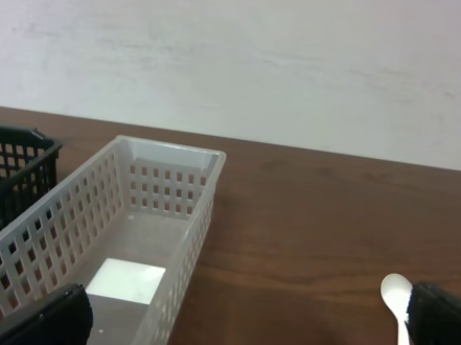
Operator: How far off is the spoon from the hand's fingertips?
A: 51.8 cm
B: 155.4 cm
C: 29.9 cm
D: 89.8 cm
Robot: C
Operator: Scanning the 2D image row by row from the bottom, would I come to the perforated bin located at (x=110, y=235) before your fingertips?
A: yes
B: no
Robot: B
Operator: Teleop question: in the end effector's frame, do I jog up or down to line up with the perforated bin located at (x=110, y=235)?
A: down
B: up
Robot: A
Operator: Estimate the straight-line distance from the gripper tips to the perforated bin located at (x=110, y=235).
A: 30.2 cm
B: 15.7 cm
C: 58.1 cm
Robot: A
